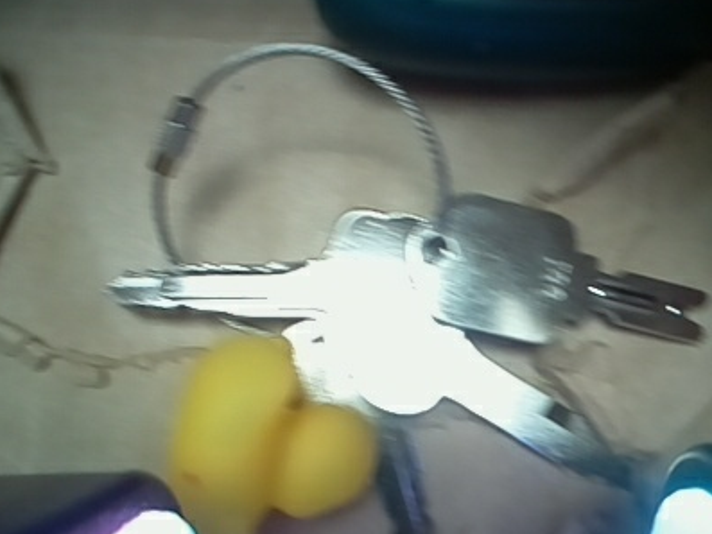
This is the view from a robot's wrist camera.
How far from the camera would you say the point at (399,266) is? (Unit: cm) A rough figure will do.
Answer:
10 cm
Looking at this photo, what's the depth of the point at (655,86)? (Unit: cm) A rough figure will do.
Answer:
11 cm
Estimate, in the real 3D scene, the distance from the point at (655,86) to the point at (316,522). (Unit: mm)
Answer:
99 mm
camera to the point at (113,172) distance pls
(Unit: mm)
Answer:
114 mm
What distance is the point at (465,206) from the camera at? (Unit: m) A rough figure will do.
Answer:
0.10 m
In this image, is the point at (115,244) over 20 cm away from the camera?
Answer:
nope
